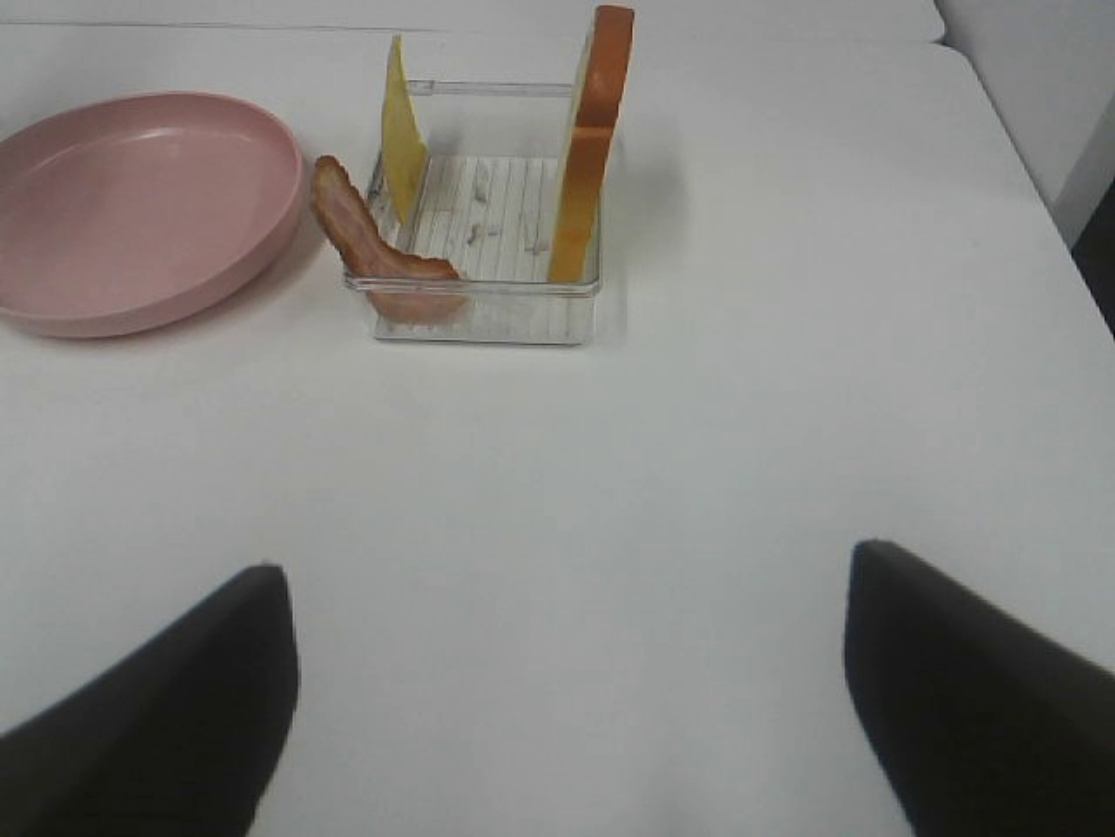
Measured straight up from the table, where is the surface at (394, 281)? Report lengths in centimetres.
4.5
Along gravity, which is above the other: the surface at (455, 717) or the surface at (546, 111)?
surface at (546, 111)
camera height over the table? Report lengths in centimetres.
35.0
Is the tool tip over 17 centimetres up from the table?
Yes
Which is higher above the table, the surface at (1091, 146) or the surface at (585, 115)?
surface at (585, 115)
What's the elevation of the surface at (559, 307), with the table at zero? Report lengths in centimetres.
2.8
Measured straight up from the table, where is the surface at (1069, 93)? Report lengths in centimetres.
5.8
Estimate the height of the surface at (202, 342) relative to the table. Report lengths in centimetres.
0.0
